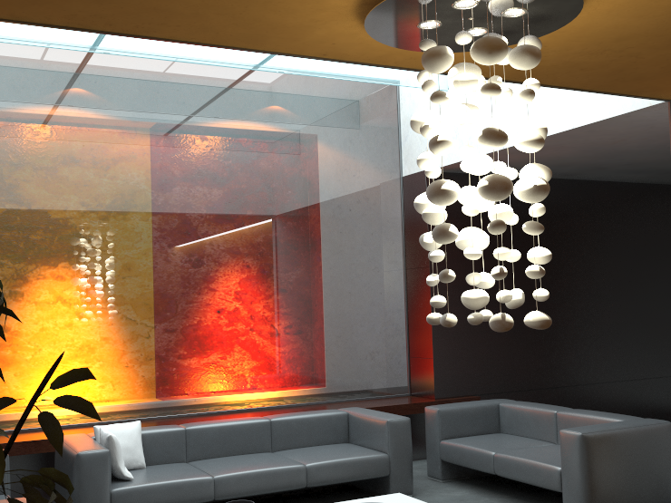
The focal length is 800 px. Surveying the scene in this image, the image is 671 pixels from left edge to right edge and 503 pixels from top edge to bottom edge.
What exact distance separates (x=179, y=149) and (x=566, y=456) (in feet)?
14.7

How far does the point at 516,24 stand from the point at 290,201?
462 cm

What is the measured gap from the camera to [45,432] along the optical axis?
92cm

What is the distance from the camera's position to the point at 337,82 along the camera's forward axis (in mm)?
8672

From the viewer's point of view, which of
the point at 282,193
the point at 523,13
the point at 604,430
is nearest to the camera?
the point at 523,13

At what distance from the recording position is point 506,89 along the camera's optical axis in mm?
3940

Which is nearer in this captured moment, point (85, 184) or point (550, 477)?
point (550, 477)

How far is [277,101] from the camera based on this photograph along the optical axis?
8.33 metres

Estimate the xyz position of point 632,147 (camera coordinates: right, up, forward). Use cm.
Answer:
(277, 97, 762)

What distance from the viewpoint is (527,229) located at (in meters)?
3.56

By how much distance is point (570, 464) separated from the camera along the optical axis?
5.75 metres

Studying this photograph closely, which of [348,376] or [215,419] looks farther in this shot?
[348,376]

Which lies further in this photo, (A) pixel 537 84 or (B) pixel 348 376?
(B) pixel 348 376

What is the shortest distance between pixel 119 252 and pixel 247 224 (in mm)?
1325

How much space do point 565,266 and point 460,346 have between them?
1747mm

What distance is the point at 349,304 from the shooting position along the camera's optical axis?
853cm

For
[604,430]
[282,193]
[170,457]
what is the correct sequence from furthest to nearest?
[282,193] > [170,457] > [604,430]

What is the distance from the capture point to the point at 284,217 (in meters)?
8.26

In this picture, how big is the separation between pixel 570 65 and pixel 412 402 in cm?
428

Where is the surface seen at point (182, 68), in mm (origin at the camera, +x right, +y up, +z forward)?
(-1498, 1794, 7871)

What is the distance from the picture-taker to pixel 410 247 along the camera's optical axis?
8.81m

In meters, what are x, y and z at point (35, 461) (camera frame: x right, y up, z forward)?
(-2.46, -1.73, 6.52)

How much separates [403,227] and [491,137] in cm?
547
